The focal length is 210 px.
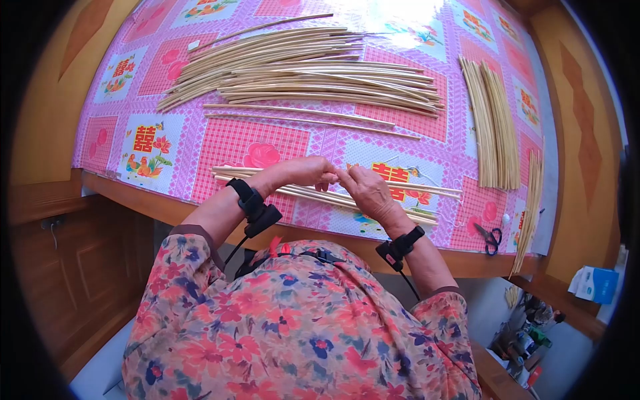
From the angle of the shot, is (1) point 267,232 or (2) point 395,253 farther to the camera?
(1) point 267,232

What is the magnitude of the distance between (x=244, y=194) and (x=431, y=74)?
642 millimetres

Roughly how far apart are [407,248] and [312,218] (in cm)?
24.2

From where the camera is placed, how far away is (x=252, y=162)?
49.5cm

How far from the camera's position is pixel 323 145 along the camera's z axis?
1.633 feet

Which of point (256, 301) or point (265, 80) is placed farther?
point (265, 80)

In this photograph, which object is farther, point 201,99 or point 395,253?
point 201,99

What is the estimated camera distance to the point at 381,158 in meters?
0.509

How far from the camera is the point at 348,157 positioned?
50.2cm

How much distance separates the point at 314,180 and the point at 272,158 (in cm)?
17.8

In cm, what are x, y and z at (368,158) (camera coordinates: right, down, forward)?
(12.1, -10.0, 50.6)

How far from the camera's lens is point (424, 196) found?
0.518 metres

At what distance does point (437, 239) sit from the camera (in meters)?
0.536

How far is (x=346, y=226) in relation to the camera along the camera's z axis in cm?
51.3

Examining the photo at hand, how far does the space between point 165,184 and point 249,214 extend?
1.273 feet

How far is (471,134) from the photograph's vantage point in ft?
1.706

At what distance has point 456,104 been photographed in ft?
1.673

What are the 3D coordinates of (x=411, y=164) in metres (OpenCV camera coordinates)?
(0.245, -0.093, 0.513)

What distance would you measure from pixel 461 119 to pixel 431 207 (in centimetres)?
31.7

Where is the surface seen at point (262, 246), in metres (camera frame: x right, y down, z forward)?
(-0.156, 0.130, 0.530)

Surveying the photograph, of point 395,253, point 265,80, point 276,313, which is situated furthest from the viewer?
point 265,80

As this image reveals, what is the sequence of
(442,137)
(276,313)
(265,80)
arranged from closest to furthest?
(276,313)
(265,80)
(442,137)

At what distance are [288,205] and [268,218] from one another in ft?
0.532
